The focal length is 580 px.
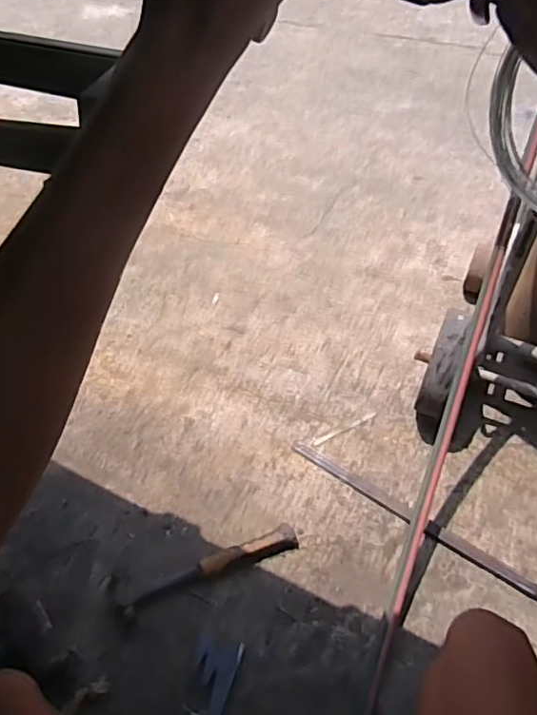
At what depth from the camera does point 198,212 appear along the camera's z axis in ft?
5.819

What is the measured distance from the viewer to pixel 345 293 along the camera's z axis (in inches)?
61.87

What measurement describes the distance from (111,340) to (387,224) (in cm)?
91.5

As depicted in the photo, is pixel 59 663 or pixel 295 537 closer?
pixel 59 663

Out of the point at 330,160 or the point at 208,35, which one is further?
the point at 330,160

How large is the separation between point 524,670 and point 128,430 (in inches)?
32.97

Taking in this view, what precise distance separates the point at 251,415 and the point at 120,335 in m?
0.408

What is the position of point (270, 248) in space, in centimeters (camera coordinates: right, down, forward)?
(0.5, -31.9, 169.3)

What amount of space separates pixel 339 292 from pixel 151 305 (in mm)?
501

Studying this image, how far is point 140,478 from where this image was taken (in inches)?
45.64

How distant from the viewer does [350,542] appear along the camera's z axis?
1.091m

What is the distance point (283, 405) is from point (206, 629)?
497 mm

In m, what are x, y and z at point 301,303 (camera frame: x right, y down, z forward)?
(0.084, -0.142, 1.530)

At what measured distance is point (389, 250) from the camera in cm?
171.4

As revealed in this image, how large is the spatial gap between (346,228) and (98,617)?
1.266m

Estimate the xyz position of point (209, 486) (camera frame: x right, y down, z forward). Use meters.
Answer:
(-0.117, 0.255, 1.154)

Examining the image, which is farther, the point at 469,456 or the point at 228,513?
the point at 469,456

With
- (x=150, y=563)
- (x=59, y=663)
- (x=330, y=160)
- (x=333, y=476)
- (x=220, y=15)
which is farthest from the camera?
(x=330, y=160)

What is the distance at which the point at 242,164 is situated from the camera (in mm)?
2015

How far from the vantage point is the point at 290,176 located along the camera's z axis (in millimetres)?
1991

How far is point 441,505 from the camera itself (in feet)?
3.805

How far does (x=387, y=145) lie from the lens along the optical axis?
218.4 cm

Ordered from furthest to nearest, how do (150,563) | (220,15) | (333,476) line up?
(333,476) → (150,563) → (220,15)
